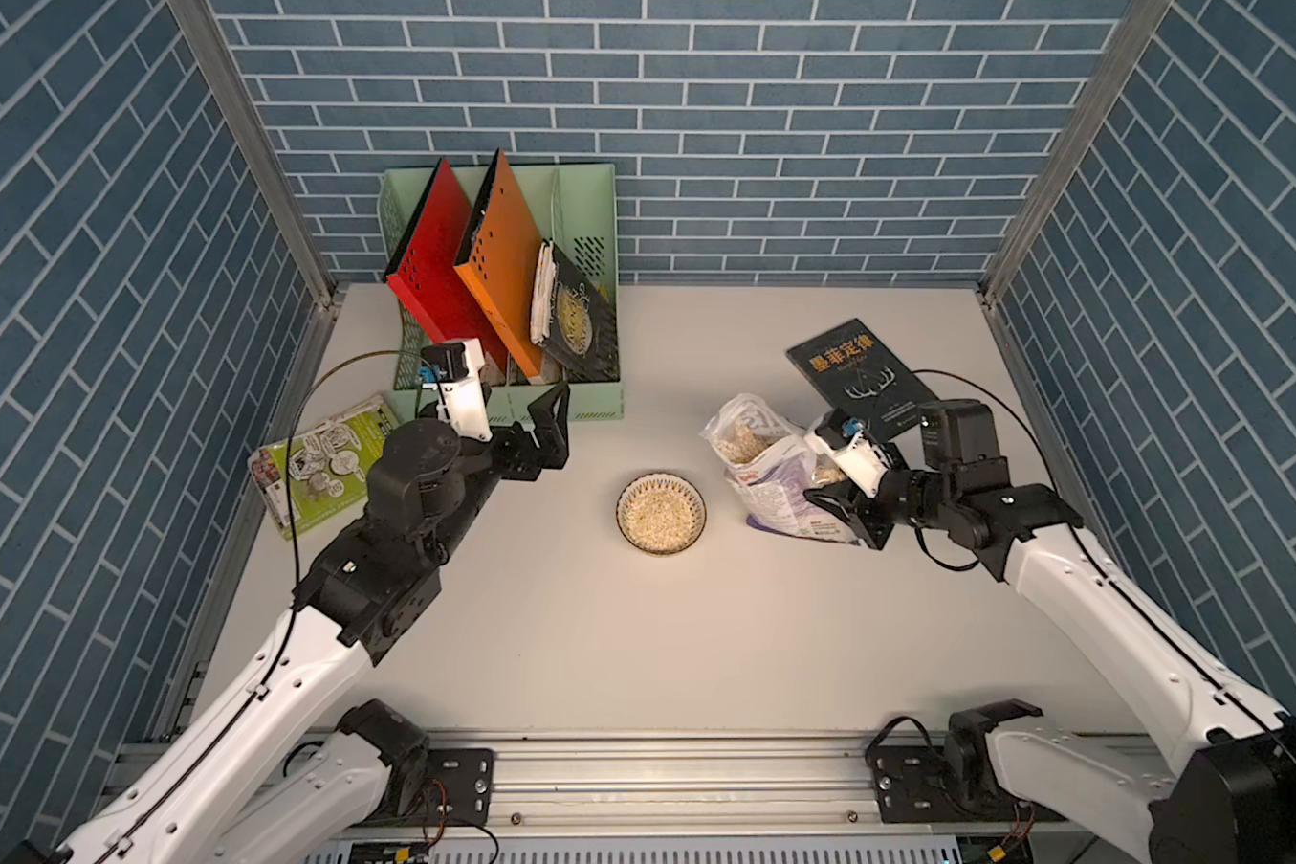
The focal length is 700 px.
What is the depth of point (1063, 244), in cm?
108.6
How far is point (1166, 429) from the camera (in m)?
0.878
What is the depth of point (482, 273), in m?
0.857
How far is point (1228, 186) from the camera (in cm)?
78.6
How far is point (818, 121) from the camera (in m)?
1.021
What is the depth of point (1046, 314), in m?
1.133
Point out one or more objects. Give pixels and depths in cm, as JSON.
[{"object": "orange perforated divider", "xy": [502, 232], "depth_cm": 90.2}, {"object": "black Sixpence book", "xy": [583, 341], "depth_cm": 101.3}]
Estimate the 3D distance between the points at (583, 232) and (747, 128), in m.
0.291
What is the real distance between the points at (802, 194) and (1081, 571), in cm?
72.3
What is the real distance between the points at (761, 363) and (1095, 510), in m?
0.522
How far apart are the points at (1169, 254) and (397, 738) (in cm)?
102.9
